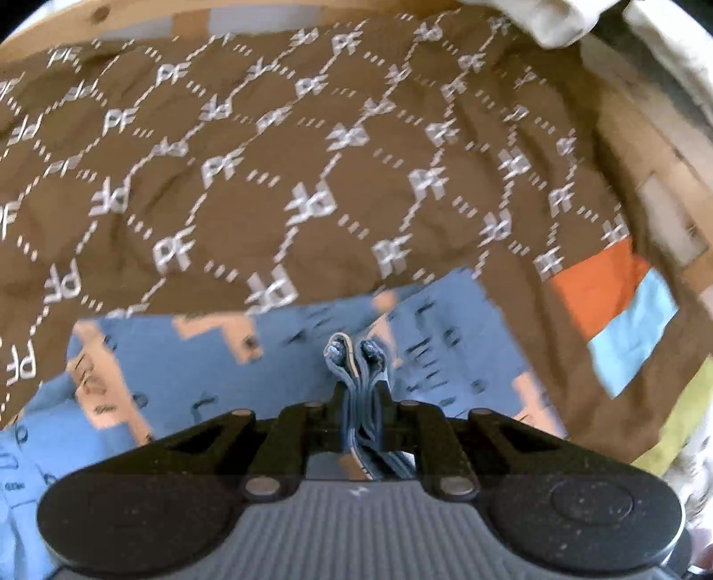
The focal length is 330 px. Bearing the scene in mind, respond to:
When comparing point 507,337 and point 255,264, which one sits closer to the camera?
point 255,264

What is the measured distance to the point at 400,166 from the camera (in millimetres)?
245

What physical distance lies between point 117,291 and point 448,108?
12.89 inches

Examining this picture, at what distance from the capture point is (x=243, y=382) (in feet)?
0.59

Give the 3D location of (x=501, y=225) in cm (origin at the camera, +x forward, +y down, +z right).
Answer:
(26.0, -7.2, 12.3)

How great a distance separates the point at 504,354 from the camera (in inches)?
9.18

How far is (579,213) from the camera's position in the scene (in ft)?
0.89

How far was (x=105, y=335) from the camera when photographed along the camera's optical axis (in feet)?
0.50

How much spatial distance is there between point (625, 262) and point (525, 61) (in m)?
0.27

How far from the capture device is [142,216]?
19.5cm

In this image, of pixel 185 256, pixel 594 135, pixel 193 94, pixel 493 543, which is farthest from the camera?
pixel 594 135

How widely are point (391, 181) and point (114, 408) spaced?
0.25m

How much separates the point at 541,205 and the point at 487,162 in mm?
67

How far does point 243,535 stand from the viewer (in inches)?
1.85

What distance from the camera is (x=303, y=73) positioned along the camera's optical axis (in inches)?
10.88

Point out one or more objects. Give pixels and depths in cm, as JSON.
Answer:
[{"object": "pants", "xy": [285, 370], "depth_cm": 19.0}, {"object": "brown blanket", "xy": [356, 147], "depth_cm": 23.7}]

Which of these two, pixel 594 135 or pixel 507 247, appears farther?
pixel 594 135

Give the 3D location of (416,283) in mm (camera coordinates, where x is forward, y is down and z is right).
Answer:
(245, -19, 43)
